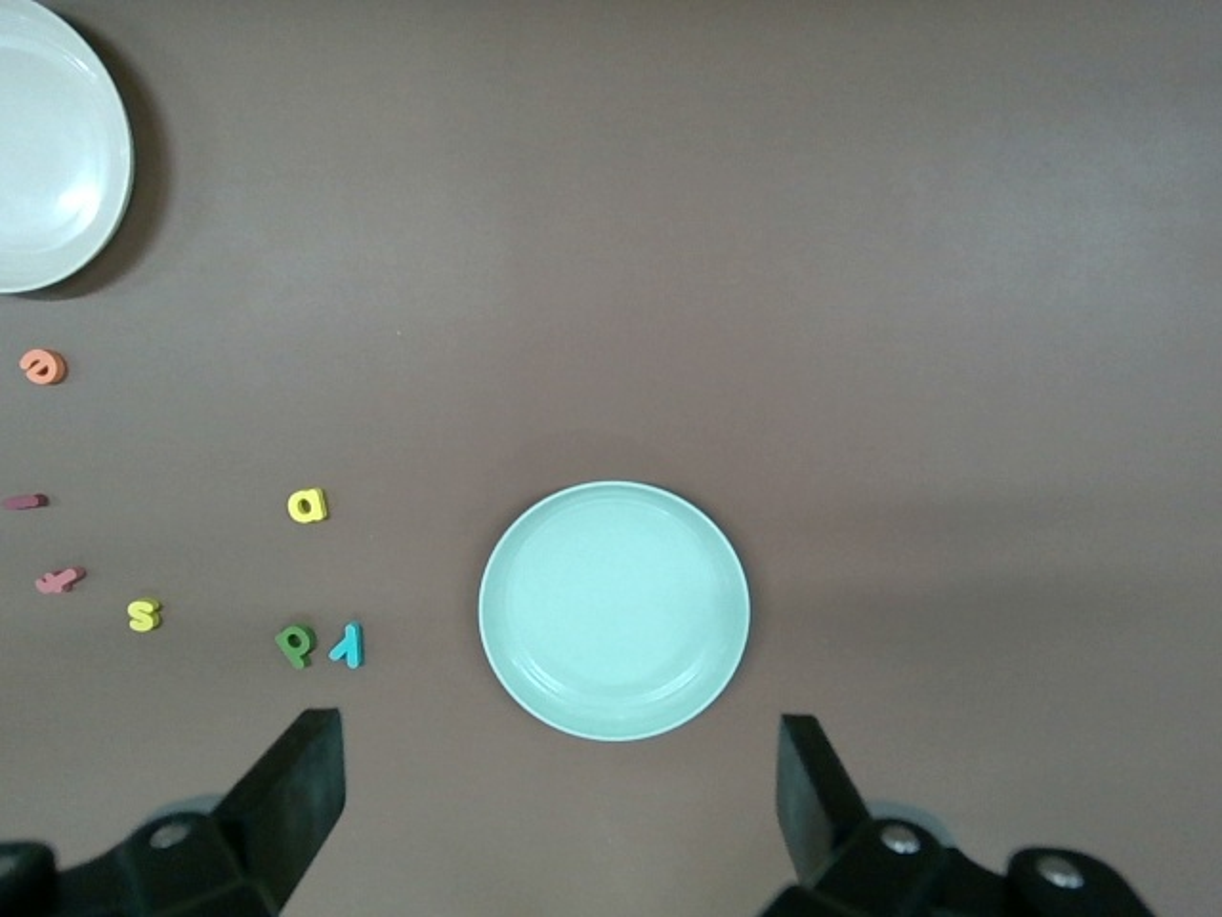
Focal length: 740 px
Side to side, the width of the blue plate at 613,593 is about 19.8cm.
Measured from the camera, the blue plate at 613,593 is 55.8cm away.
